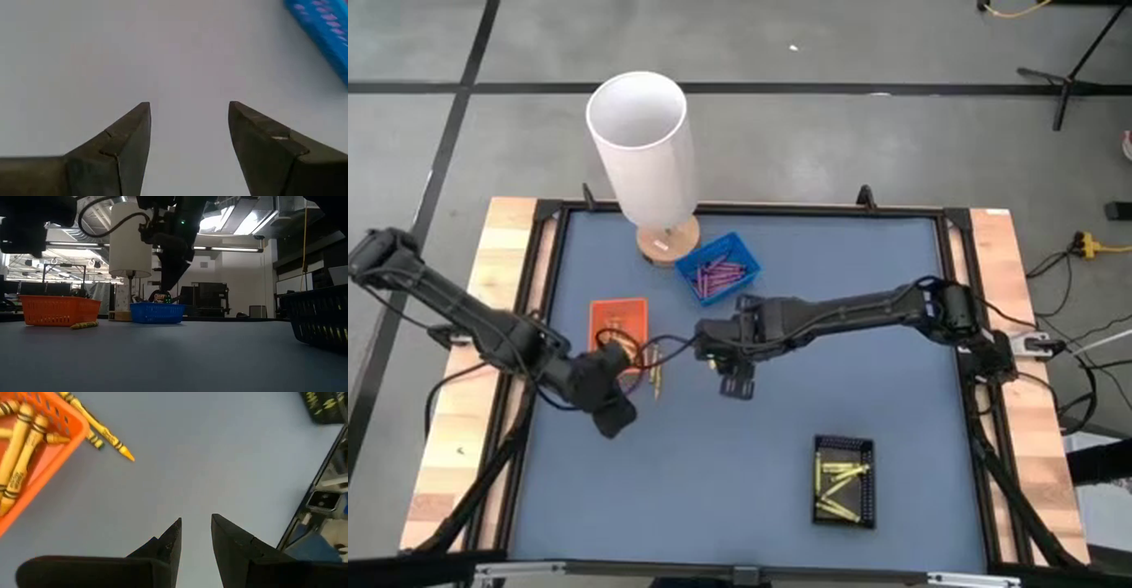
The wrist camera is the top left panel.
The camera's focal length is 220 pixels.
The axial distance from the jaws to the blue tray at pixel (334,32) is 7.7 centimetres.
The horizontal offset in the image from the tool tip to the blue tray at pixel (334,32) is 11.7 centimetres to the right.
